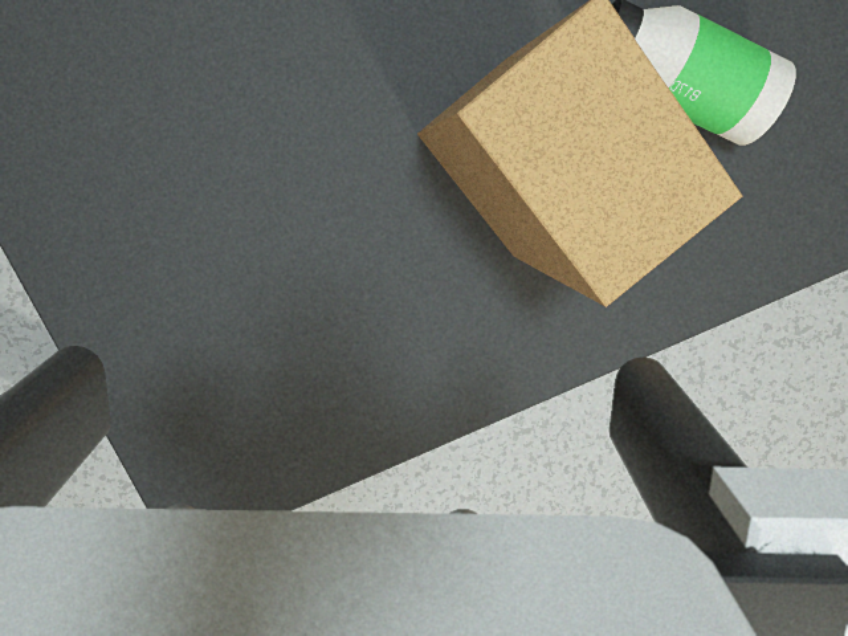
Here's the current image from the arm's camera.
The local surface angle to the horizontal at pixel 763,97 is 10°.
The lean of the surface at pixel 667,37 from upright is 60°.
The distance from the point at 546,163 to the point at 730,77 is 17.0 cm.
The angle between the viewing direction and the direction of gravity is 13°.
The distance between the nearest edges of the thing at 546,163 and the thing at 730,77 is 3.1 cm.
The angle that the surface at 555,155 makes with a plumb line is 90°.
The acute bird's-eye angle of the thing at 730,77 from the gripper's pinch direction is 21°.
